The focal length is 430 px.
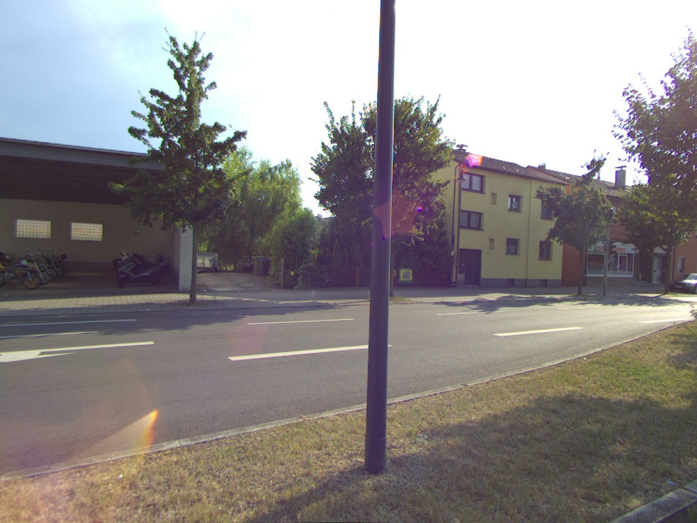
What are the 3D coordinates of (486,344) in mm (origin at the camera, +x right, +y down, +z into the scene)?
(2549, 1477, 7958)

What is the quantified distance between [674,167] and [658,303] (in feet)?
49.7

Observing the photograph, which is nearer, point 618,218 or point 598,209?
point 598,209

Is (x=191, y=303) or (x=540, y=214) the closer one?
(x=191, y=303)

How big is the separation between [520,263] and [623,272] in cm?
1359

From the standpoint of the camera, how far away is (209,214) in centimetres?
1402

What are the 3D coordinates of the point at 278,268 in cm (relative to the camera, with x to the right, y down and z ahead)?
(-378, 38, 2317)

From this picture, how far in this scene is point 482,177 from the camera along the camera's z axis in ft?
87.4

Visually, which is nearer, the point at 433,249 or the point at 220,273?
the point at 220,273

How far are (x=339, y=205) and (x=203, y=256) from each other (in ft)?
37.7

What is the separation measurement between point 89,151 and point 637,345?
17.4 meters

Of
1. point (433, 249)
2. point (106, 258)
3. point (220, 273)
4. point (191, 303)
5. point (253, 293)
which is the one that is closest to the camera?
point (191, 303)

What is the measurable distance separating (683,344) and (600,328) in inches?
96.4

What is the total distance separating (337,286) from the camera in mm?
20877

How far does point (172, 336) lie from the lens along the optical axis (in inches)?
313

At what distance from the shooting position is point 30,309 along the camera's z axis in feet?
37.1

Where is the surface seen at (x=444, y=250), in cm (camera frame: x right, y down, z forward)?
(559, -63, 2505)

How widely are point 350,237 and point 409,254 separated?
455 cm

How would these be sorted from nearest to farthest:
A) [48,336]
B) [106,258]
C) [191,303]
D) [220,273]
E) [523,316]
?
1. [48,336]
2. [523,316]
3. [191,303]
4. [220,273]
5. [106,258]

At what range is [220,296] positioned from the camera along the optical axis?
15423mm

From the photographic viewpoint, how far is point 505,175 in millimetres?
27768

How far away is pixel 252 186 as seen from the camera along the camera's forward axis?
27.8 metres

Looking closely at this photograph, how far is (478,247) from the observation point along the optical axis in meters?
26.8
